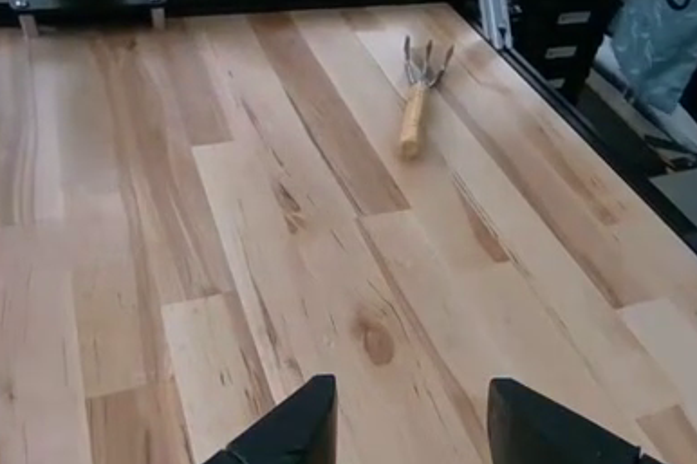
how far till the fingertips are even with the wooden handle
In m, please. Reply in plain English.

Still 0.394 m.

